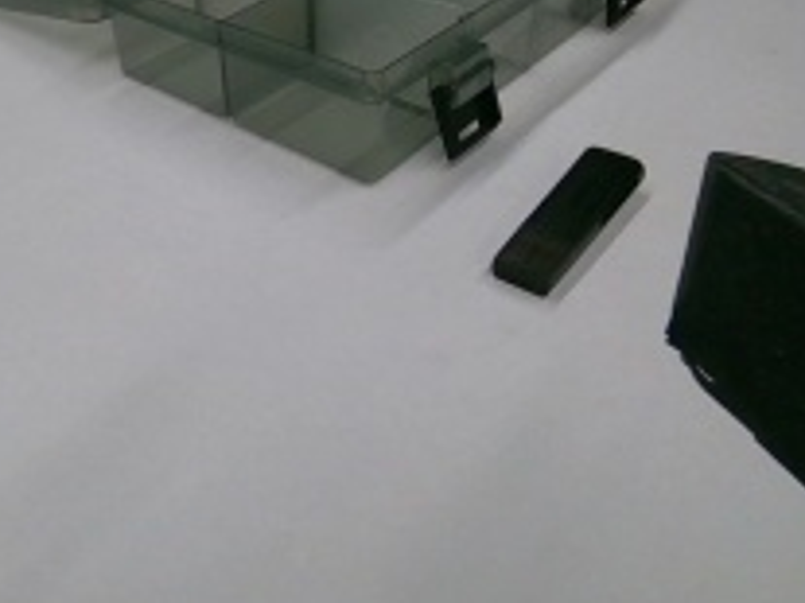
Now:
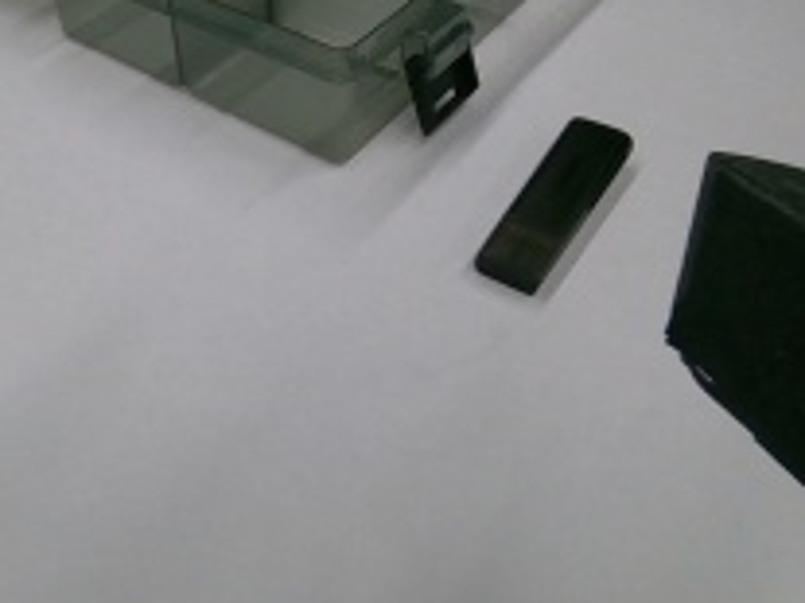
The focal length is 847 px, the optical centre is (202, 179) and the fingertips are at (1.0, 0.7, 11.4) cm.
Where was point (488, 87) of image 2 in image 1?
[511, 122]
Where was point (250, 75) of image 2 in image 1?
[294, 108]
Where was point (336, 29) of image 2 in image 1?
[369, 56]
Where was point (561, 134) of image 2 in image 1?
[578, 159]
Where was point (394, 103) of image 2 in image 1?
[423, 134]
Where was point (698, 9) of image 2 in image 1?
[714, 62]
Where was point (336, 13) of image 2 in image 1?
[370, 50]
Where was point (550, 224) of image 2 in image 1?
[563, 235]
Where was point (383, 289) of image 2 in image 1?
[404, 290]
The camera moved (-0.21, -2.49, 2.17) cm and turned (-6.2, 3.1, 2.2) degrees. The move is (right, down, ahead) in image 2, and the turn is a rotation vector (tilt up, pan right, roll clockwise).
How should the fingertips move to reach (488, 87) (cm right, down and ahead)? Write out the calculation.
Same point in image 1: (511, 122)
Lens distortion: small
With the camera's turn undone = (511, 122) rotated by (6.2, -3.1, -2.2) degrees = (460, 20)
Disparity in y = 20 - 87 = -67 px
Pixels from centre = 20 - 179 = -159 px
Depth = (focal length * move down - pixels from centre * move ahead) / disparity = (847 * (-2.49) - (-159) * 2.17) / (-67) = (-2109.03 - (-345.03)) / (-67) = -1764 / (-67) = 26.3 cm
Right of the camera = (x - centre x) * depth / focal length = (488 - 202) * 26.3 / 847 = 8.9 cm
Down from the camera = (y - centre y) * depth / focal length = (87 - 179) * 26.3 / 847 = -2.9 cm
Offset = (right, down, depth) - fingertips = (8.9, -2.9, 26.3) - (1.0, 0.7, 11.4) = (7.9, -3.6, 14.9) cm
Between the fingers? no
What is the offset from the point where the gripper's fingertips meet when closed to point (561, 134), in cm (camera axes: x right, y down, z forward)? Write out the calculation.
Same point in image 1: (578, 159)
Lens distortion: small
With the camera's turn undone = (578, 159) rotated by (6.2, -3.1, -2.2) degrees = (525, 55)
Disparity in y = 55 - 134 = -79 px
Pixels from centre = 55 - 179 = -124 px
Depth = (focal length * move down - pixels from centre * move ahead) / disparity = (847 * (-2.49) - (-124) * 2.17) / (-79) = (-2109.03 - (-269.08)) / (-79) = -1839.95 / (-79) = 23.3 cm
Right of the camera = (x - centre x) * depth / focal length = (561 - 202) * 23.3 / 847 = 9.9 cm
Down from the camera = (y - centre y) * depth / focal length = (134 - 179) * 23.3 / 847 = -1.2 cm
Offset = (right, down, depth) - fingertips = (9.9, -1.2, 23.3) - (1.0, 0.7, 11.4) = (8.9, -1.9, 11.9) cm
Between the fingers? no
